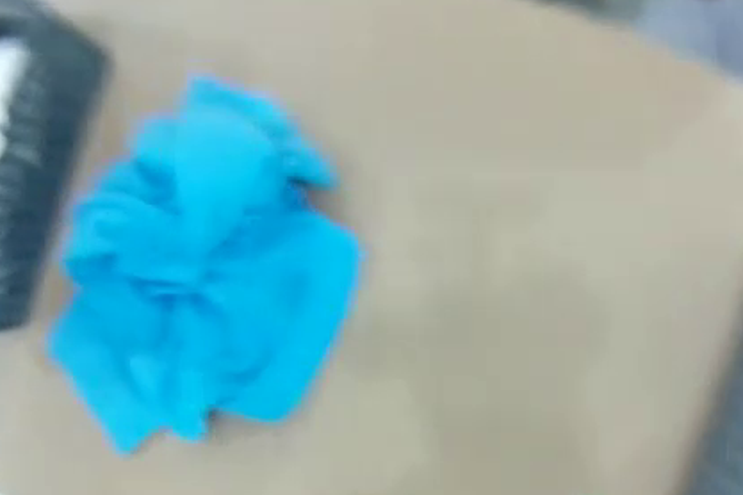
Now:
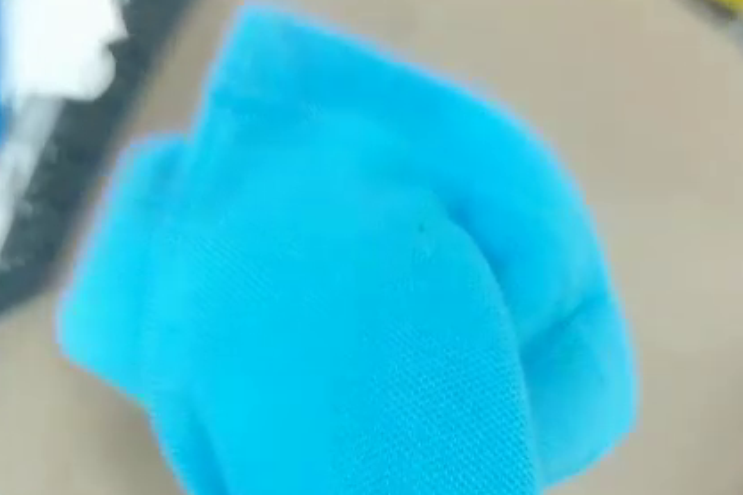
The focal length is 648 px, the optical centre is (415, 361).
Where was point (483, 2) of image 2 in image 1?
[305, 40]
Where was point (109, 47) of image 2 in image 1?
out of view
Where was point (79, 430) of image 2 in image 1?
[51, 432]
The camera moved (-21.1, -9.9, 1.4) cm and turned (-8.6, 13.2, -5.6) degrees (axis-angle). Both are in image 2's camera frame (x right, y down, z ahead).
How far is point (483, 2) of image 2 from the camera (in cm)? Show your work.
Match in image 1: (305, 40)
Lens distortion: too large to triangulate
Estimated depth ≈ 39.4 cm
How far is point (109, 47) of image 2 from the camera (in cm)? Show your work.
Match in image 1: out of view, so can't triangulate
Estimated depth ≈ 25.5 cm
